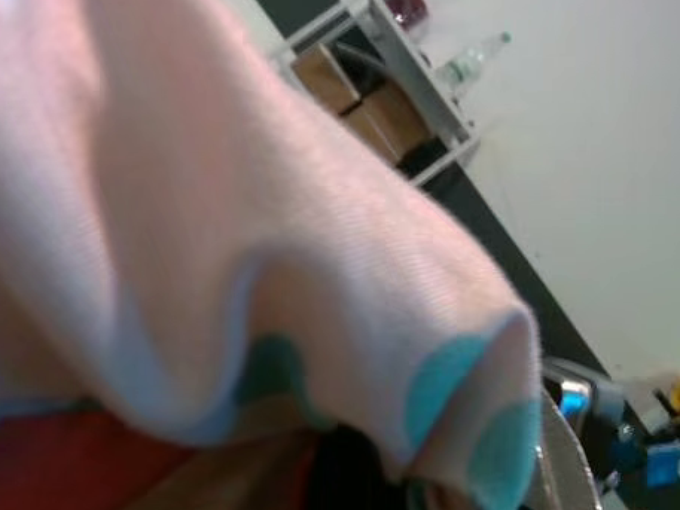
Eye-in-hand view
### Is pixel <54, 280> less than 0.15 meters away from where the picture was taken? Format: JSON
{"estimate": true}

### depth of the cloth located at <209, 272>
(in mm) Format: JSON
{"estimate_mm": 64}

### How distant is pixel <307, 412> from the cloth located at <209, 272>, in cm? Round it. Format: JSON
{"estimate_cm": 2}

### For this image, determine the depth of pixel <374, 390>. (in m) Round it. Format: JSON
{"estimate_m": 0.06}

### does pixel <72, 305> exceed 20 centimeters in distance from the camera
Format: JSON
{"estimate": false}

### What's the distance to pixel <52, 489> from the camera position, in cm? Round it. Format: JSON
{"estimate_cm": 9}

